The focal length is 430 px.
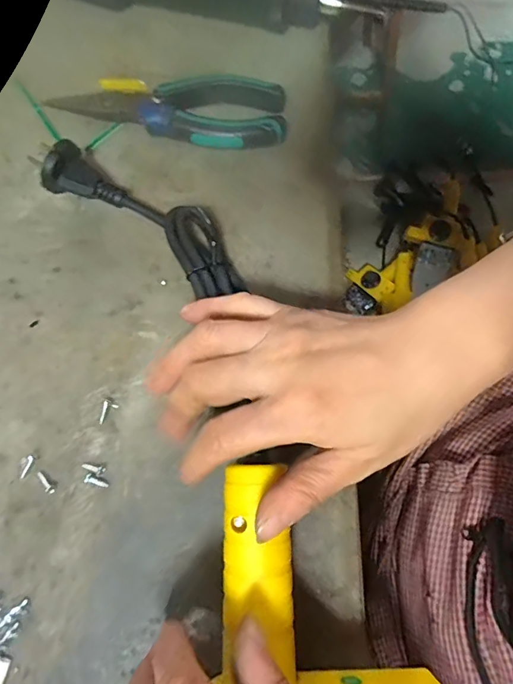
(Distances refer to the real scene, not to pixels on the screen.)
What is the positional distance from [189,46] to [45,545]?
34.8cm

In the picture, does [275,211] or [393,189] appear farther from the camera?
[393,189]

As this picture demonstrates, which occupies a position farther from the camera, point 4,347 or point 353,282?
point 353,282

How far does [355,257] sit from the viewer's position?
3.875ft

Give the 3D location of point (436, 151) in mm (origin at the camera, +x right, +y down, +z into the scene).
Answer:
(518, -547, 1231)

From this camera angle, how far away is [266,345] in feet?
0.64

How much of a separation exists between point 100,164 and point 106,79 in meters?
0.07

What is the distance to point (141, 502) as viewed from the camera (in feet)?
0.78

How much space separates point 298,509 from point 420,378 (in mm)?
77

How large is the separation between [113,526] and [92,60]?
320mm

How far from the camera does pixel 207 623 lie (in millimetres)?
225

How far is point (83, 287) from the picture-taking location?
10.59 inches

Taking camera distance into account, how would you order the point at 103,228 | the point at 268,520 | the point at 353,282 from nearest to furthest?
1. the point at 268,520
2. the point at 103,228
3. the point at 353,282

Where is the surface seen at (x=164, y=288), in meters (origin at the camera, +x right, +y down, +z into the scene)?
(-0.058, -0.033, 0.270)

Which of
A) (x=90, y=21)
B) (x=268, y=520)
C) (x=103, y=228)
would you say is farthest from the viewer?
(x=90, y=21)

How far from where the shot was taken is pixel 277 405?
17.8 cm

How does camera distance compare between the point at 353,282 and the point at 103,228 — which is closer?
the point at 103,228

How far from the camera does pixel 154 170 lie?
293 mm

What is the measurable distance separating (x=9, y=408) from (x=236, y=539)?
15.4 centimetres

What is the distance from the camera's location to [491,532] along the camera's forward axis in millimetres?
303

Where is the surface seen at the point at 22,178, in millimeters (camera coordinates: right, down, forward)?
(-158, -110, 288)

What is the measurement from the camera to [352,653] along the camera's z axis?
220 millimetres

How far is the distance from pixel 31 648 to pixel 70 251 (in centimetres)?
22.2
